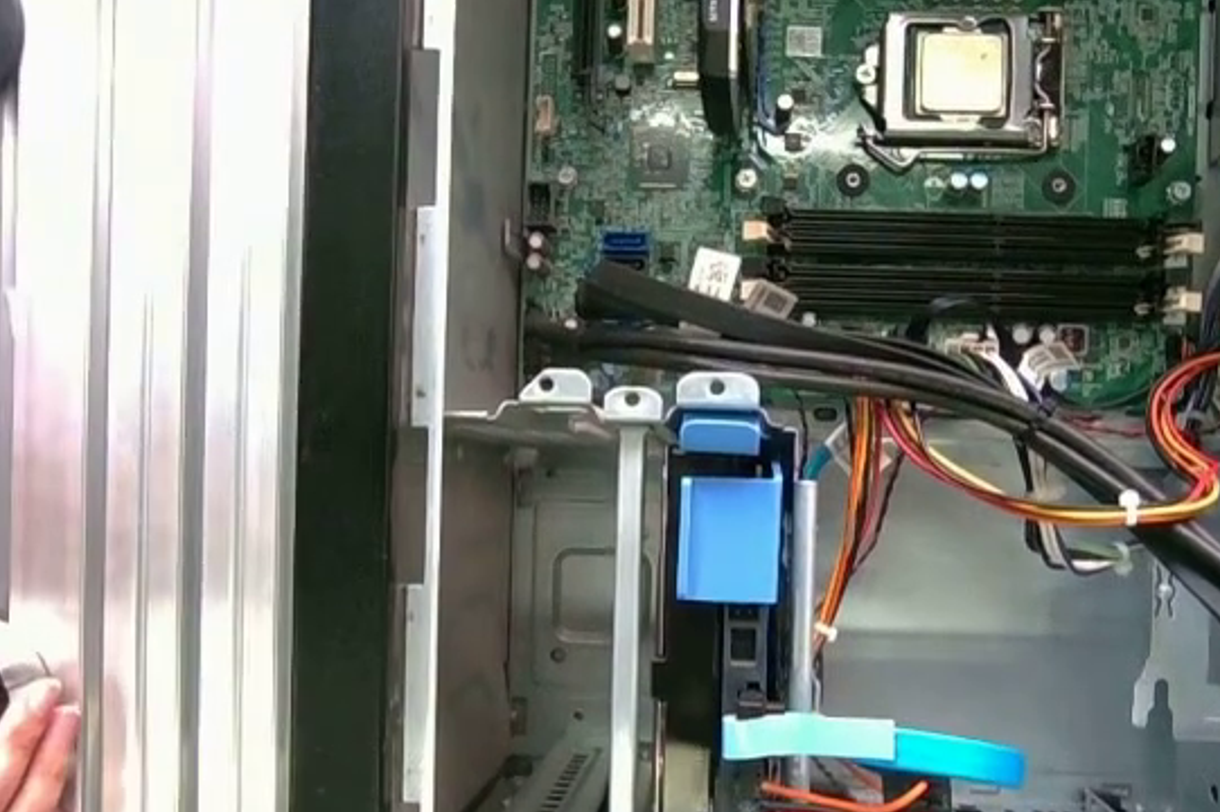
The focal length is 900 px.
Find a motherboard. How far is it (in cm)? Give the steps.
Location: (946, 140)
Opposite edges: (529, 160), (1196, 180)
Size in pixels = sqrt((1196 - 529)^2 + (180 - 160)^2) = 667 px
Physical size: about 24.5 cm
Distance = focal length * physical size / size in pixels = 900 * 24.5 / 667 = 33.1 cm
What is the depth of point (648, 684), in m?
0.193
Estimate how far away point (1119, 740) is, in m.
0.341
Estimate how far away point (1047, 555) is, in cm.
28.9
